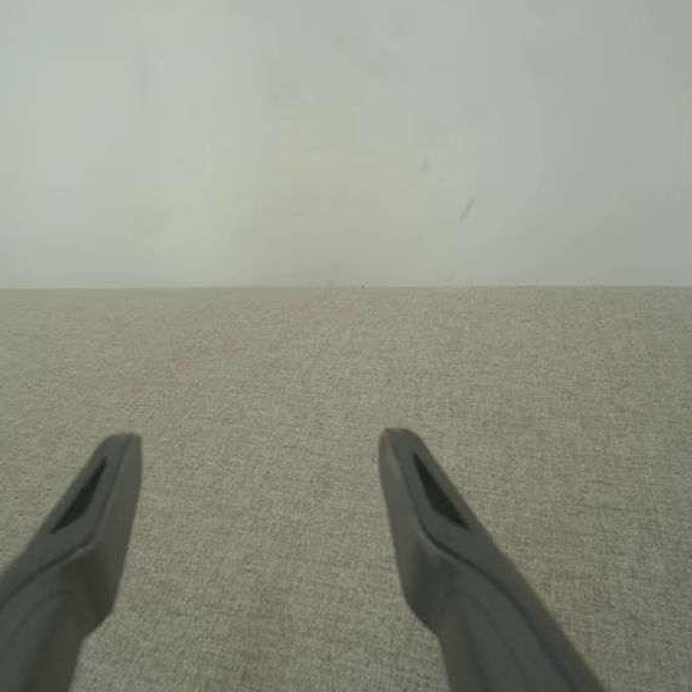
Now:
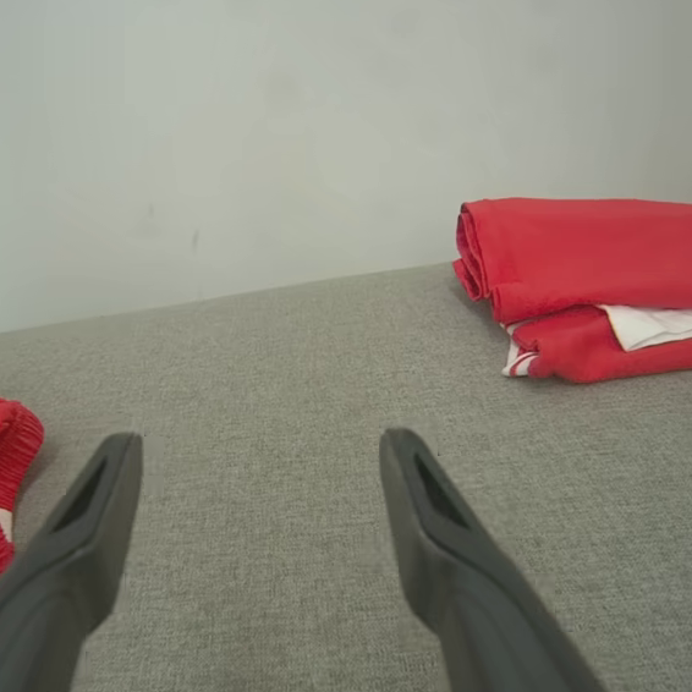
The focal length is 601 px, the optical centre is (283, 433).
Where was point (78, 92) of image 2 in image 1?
[379, 24]
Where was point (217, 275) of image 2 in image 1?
[483, 258]
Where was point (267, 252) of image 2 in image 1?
[553, 239]
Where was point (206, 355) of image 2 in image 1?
[527, 367]
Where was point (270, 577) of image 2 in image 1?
out of view
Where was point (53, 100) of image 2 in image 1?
[347, 32]
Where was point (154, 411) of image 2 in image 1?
[471, 436]
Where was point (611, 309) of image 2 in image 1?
out of view
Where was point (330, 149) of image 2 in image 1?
[677, 122]
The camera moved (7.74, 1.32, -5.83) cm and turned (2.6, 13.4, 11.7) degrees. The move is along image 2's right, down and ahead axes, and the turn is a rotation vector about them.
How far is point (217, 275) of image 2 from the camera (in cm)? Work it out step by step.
Match in image 1: (483, 258)
Lens distortion: small
Without the rotation = (483, 258) rotated by (-2.6, -13.4, -11.7) degrees = (301, 273)
Disparity in x = 301 - 217 = 84 px
Pixels from centre = 301 - 283 = 18 px
Depth = (focal length × move right - pixels from centre × move ahead) / disparity = (601 × 7.74 - 18 × (-5.83)) / 84 = (4651.74 - (-104.94)) / 84 = 4756.68 / 84 = 56.6 cm
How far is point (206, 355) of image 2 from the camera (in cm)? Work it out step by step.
Match in image 1: (527, 367)
Lens distortion: small
Without the rotation = (527, 367) rotated by (-2.6, -13.4, -11.7) degrees = (361, 366)
Disparity in x = 361 - 206 = 155 px
Pixels from centre = 361 - 283 = 78 px
Depth = (focal length × move right - pixels from centre × move ahead) / disparity = (601 × 7.74 - 78 × (-5.83)) / 155 = (4651.74 - (-454.74)) / 155 = 5106.48 / 155 = 32.9 cm
